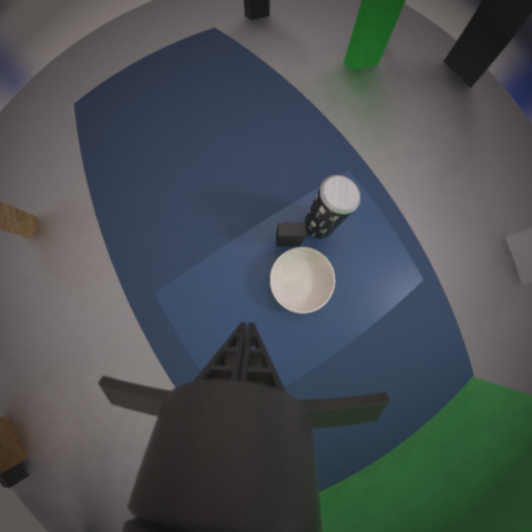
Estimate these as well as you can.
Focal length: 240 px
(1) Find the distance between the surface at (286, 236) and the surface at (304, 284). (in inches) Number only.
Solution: 4
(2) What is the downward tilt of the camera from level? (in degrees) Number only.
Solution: 82
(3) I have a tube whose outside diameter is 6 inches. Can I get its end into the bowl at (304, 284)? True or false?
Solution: false
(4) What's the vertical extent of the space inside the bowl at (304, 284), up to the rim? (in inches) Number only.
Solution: 1
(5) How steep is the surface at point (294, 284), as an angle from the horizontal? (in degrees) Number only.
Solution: 0
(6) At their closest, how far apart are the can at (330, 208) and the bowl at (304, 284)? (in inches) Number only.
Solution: 1
